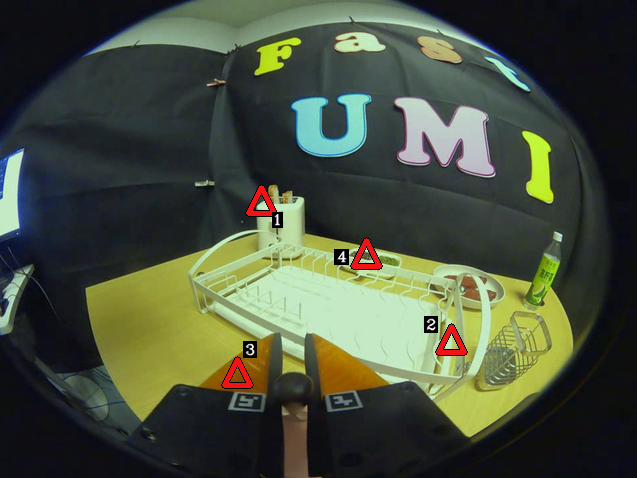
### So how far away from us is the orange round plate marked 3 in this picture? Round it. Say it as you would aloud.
eight centimetres

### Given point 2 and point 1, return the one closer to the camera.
point 2

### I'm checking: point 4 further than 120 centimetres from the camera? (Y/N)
N

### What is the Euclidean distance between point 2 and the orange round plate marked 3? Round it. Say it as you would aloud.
thirty-one centimetres

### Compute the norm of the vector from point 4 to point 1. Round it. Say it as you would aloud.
fifty-five centimetres

